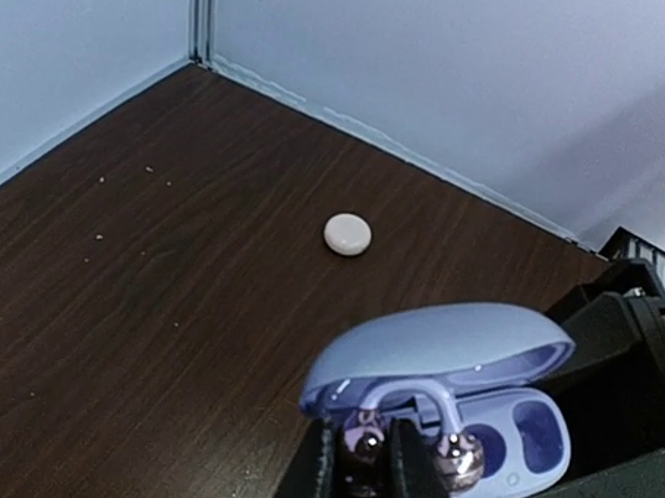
how far is the lilac charging case located at (485,350) off the gripper line vertically in the hand cam
(in millimeters)
Viewed through the wrist-mounted camera, the lilac charging case located at (485,350) is displaced vertically from the gripper's boresight by 16 mm up.

How much more must the gripper move forward for its fingers to be level with the lilac charging case located at (485,350)? (in millimeters)
The approach depth from the fingertips to the lilac charging case located at (485,350) is about 11 mm.

If I'm looking through this camera, how far away is the small round white disc located at (349,236)? (in millimeters)
The depth at the small round white disc located at (349,236) is 512 mm.

How far is the lilac charging case located at (485,350) displaced sideways from the gripper fingers? (in millimeters)
Seen from the wrist camera, the lilac charging case located at (485,350) is offset from the fingertips by 25 mm to the right.

Tell me whether the small round white disc located at (349,236) sits left of the fingers.
yes

